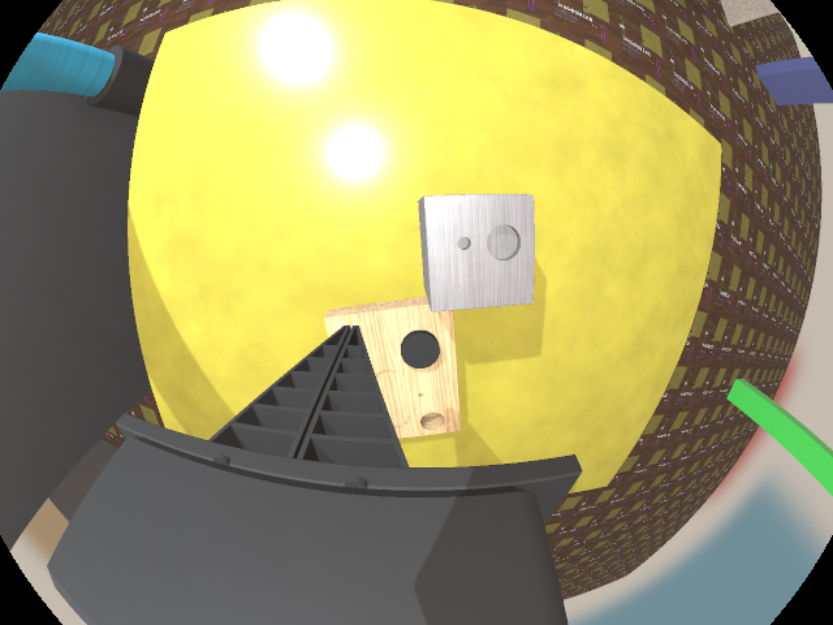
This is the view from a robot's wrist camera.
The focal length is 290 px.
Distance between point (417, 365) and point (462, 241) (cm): 11.3
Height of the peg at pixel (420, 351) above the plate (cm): 0.8
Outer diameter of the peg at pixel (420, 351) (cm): 3.2
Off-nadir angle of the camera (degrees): 19
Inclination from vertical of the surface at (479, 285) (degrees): 90
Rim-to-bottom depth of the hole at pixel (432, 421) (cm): 2.2
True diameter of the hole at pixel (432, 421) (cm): 2.4
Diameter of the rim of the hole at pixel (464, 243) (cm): 0.8
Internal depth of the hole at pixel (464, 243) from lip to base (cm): 0.6
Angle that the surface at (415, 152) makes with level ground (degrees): 0
